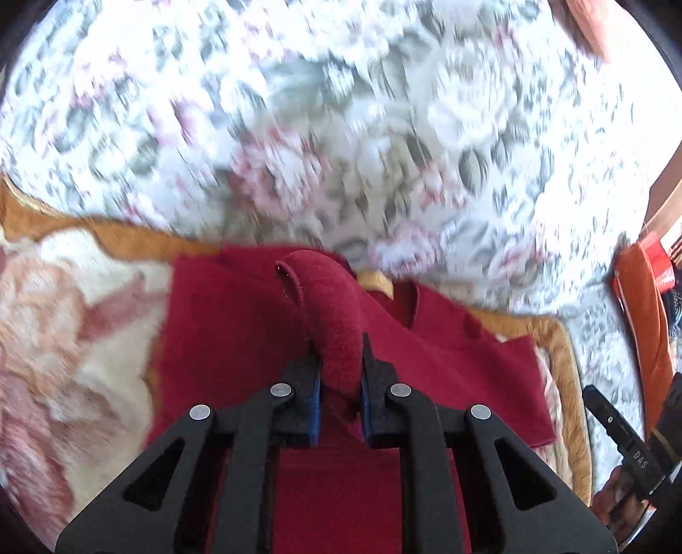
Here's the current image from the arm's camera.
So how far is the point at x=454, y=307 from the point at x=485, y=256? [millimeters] My estimate is 76 millimeters.
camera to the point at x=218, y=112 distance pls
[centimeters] Around 17.1 centimeters.
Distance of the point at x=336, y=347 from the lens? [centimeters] It's roughly 9.2 centimeters from the lens.
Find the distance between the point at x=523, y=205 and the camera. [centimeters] 26.4 centimeters from the camera.
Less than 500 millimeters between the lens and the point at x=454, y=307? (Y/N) Y
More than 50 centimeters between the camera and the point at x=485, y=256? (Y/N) N
